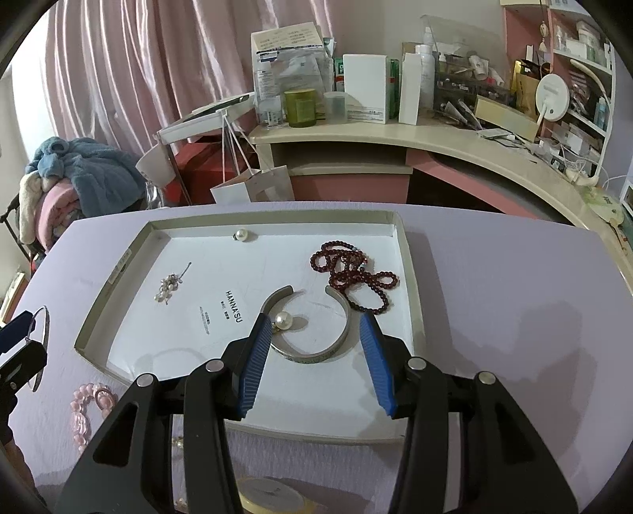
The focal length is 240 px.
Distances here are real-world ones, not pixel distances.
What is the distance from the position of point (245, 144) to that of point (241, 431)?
59.9cm

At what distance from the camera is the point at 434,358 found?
149 millimetres

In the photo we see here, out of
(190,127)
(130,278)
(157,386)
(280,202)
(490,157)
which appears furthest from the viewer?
(190,127)

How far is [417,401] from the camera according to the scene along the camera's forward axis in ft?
0.20

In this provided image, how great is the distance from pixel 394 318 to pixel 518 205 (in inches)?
17.63

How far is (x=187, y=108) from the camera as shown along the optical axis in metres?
0.74

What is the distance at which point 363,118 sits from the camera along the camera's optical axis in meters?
0.55

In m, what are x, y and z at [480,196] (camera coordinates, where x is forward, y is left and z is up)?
(0.441, -0.366, 0.134)

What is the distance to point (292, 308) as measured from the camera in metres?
0.19

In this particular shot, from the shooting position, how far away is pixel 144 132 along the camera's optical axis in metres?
0.79

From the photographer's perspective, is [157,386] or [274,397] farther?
[274,397]

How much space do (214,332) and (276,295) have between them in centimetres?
6.0

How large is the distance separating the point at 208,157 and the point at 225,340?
2.046 ft

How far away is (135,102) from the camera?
0.67 metres

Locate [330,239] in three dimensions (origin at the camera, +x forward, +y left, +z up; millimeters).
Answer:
(237, -15, 17)

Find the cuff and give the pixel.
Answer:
(313, 340)

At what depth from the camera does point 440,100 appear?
1.929 feet

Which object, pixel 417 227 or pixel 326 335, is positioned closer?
pixel 326 335
